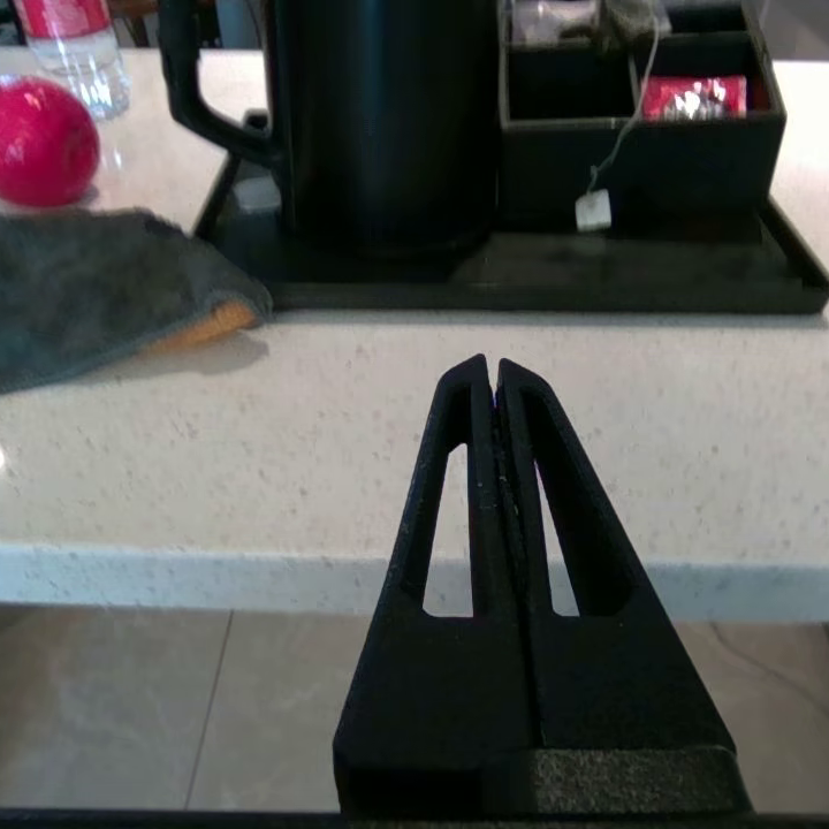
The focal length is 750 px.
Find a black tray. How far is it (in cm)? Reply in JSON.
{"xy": [731, 263], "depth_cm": 41.7}
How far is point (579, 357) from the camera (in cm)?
36.6
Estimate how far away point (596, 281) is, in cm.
40.8
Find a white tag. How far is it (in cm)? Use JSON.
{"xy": [593, 205], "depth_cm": 45.4}
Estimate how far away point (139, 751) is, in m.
1.096
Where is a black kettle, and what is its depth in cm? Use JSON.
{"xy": [378, 145], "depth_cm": 40.3}
